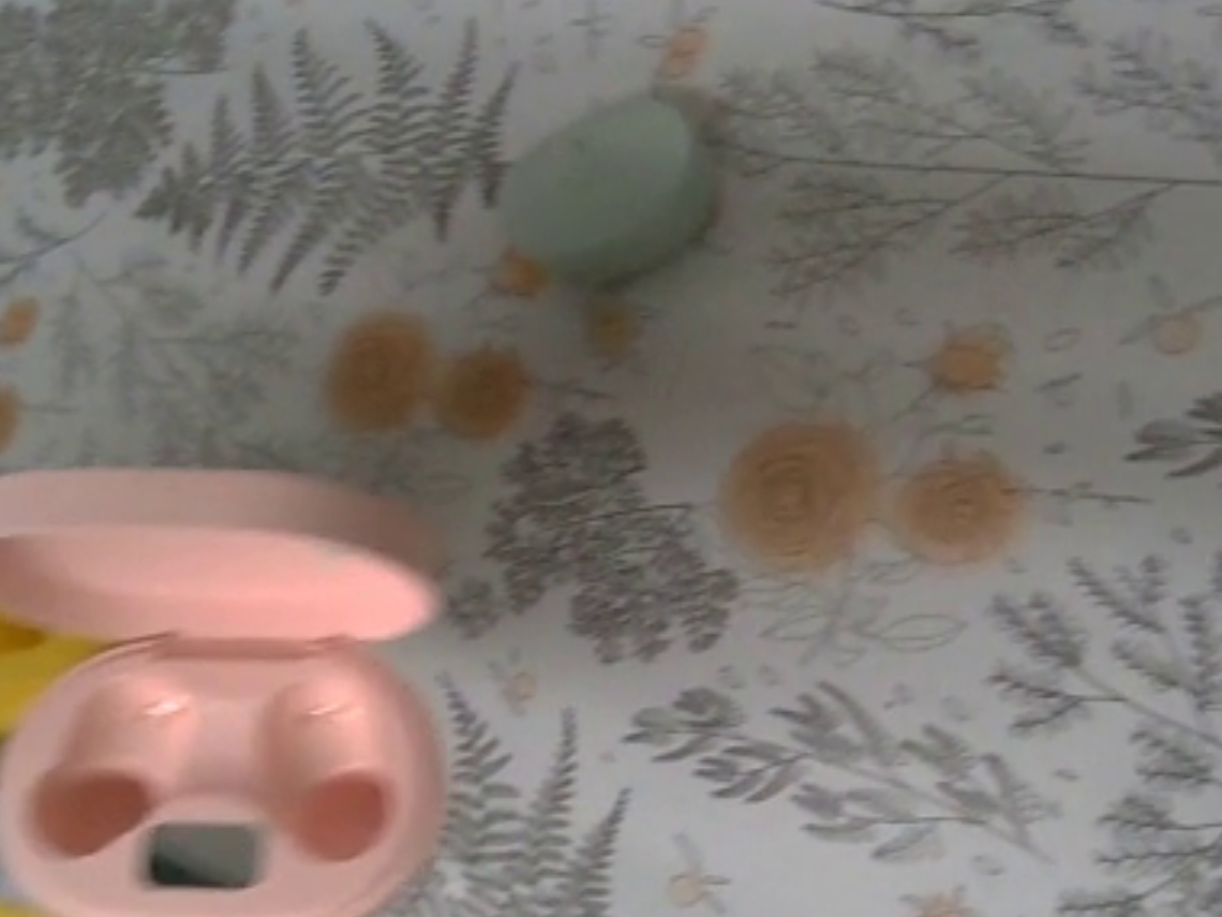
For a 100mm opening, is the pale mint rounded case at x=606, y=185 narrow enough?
yes
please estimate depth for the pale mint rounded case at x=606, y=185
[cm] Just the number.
33.7
